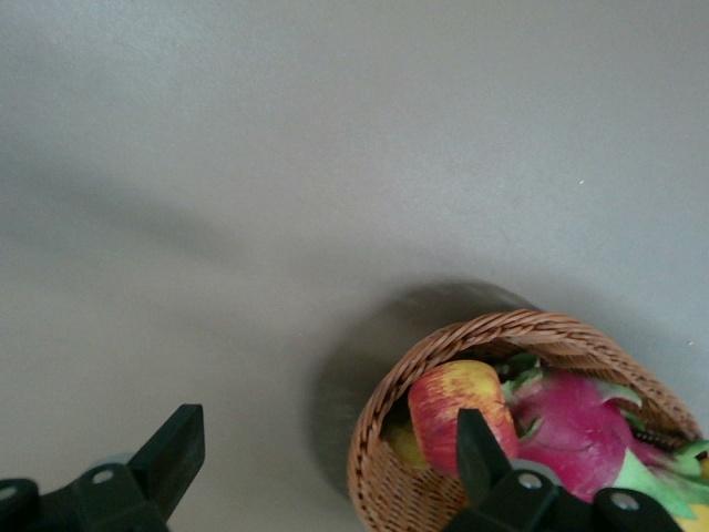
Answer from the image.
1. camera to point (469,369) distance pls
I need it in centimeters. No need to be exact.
27 cm
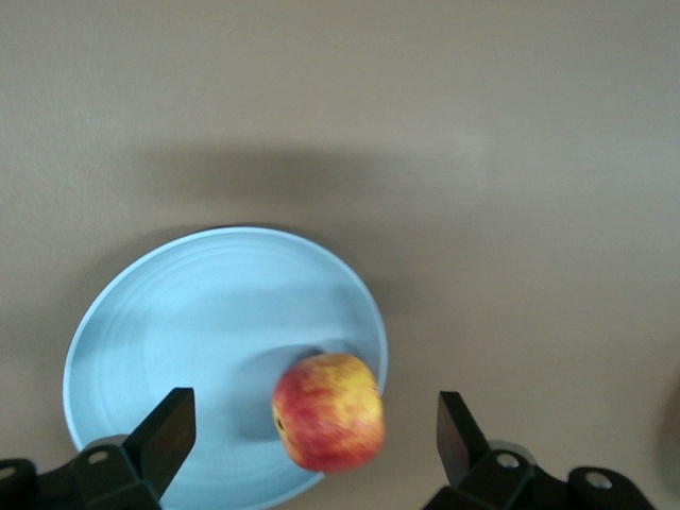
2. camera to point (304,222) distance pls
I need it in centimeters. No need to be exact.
28 cm
